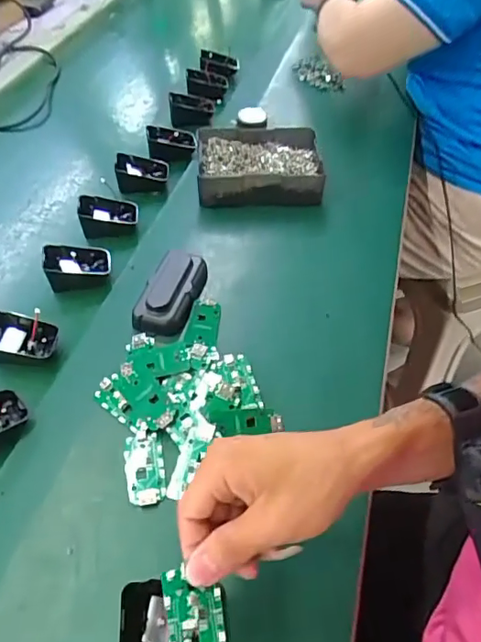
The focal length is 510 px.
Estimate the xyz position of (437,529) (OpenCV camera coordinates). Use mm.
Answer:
(219, 231, 566)

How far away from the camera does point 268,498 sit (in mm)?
287

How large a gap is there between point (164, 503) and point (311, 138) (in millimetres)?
517

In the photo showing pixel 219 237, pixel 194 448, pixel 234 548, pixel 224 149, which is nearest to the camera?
pixel 234 548

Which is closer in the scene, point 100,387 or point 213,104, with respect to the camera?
point 100,387

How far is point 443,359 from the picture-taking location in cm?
97.3

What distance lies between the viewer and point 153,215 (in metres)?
0.65

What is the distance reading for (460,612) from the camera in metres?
0.45

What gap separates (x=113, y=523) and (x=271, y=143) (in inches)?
20.56

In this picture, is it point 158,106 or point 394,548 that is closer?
point 394,548

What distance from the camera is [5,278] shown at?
1.909 ft

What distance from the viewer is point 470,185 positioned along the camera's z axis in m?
0.80

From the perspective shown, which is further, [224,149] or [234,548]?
[224,149]

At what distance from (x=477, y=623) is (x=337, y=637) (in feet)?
0.79

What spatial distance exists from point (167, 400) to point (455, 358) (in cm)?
70.9

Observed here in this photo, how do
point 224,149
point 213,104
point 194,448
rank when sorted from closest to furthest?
1. point 194,448
2. point 224,149
3. point 213,104

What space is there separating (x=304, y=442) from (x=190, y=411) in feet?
0.53

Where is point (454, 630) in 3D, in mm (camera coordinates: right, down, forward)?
(185, 267, 441)

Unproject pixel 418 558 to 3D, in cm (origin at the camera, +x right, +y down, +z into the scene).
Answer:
(23.3, 31.0, 66.7)

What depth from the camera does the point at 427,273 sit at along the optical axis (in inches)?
35.57

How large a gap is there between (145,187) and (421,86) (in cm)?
45.7

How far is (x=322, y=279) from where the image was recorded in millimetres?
712

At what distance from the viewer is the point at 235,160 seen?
2.256 ft
